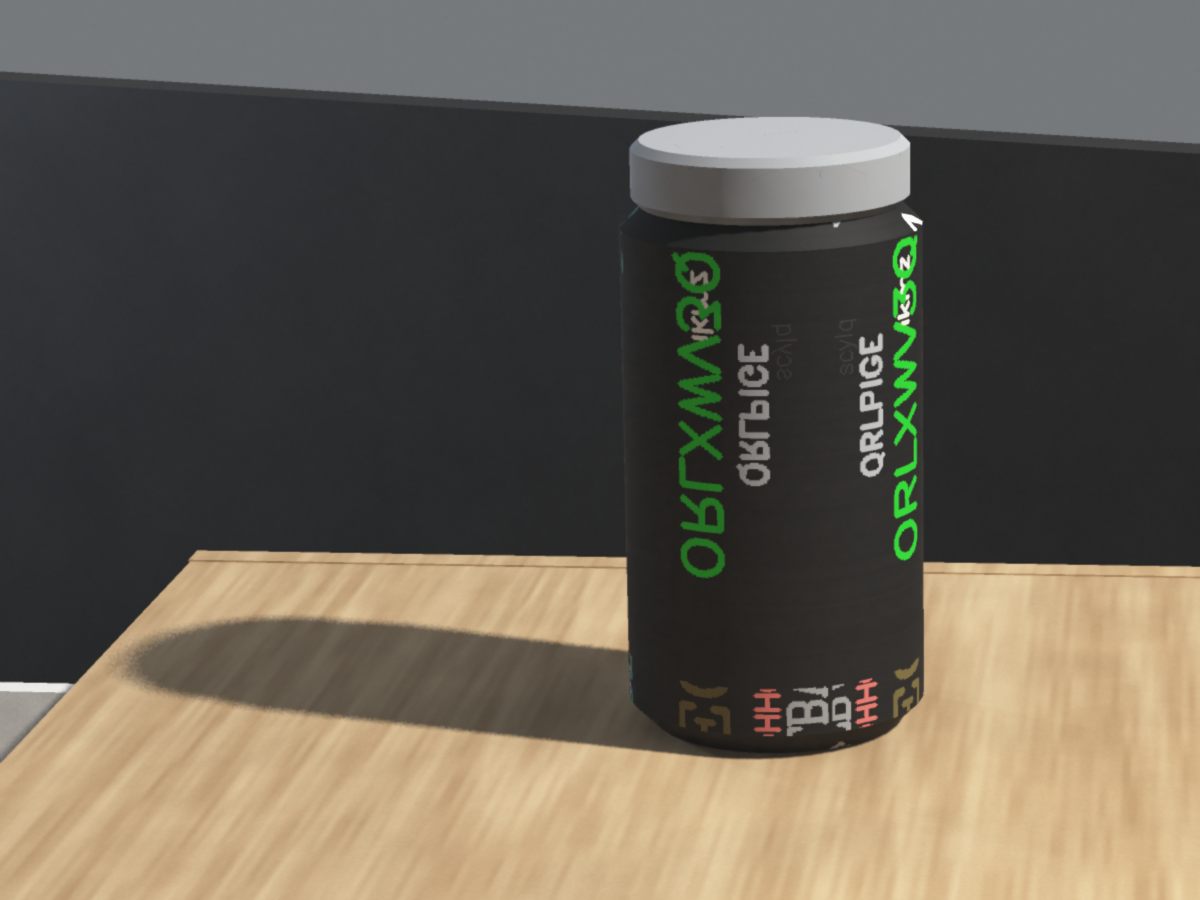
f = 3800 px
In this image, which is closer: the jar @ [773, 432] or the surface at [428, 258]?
jar @ [773, 432]
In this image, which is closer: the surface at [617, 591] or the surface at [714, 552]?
surface at [714, 552]
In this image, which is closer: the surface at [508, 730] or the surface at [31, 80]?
surface at [508, 730]
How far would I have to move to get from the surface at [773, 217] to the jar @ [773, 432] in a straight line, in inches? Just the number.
1.9
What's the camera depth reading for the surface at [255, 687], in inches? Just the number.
36.5
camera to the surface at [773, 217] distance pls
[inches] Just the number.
32.9
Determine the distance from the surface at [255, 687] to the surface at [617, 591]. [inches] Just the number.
4.7
